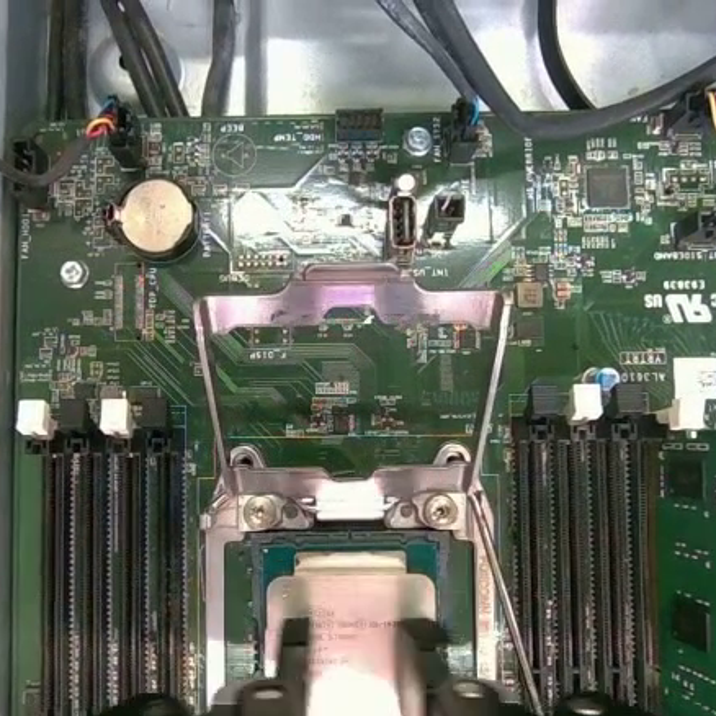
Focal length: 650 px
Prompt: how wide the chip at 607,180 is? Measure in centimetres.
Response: 1.2 centimetres

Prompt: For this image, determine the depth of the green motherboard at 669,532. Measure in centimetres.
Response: 15.8 centimetres

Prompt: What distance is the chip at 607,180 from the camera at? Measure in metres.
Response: 0.177 metres

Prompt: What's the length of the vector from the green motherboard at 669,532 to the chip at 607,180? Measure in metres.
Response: 0.095 metres

